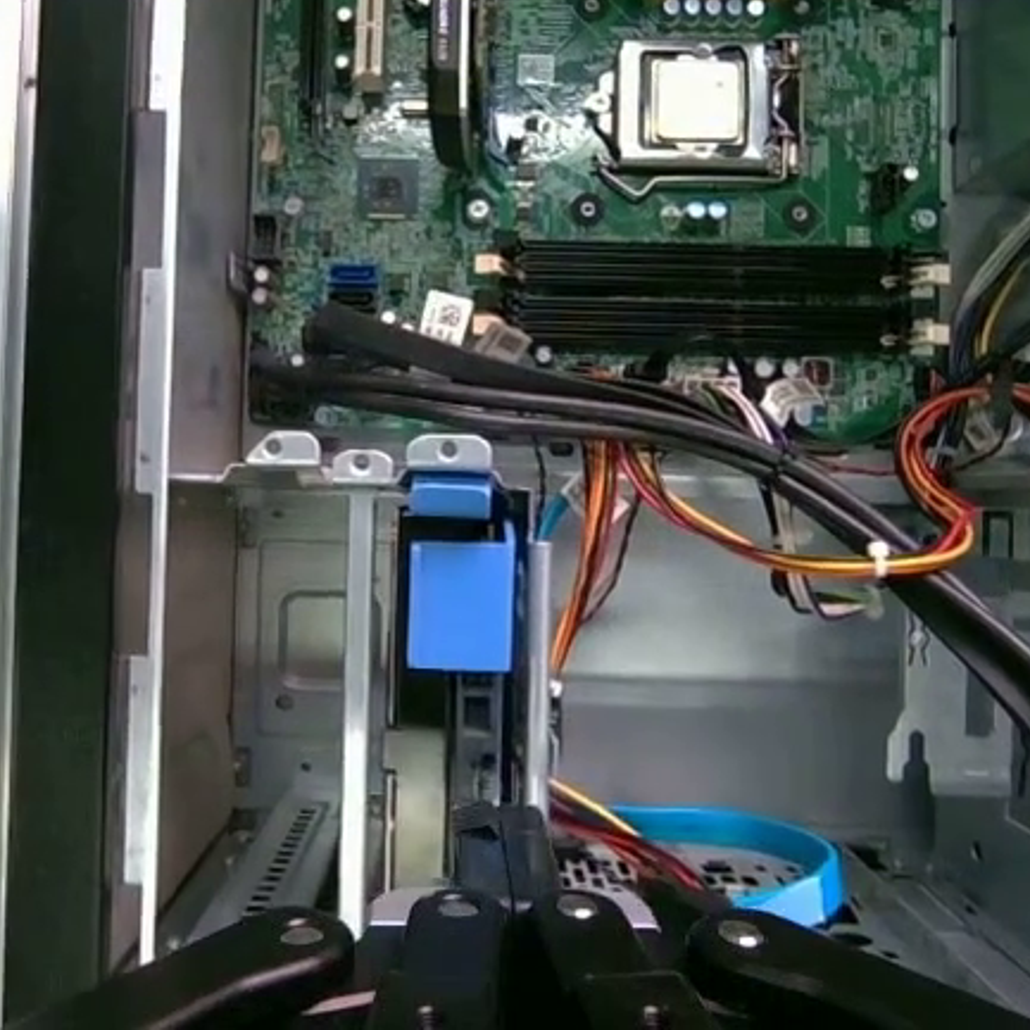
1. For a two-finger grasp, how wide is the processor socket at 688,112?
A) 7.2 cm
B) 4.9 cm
B)
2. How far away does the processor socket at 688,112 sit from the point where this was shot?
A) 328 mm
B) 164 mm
A)
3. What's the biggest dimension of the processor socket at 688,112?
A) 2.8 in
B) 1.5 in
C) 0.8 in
A)
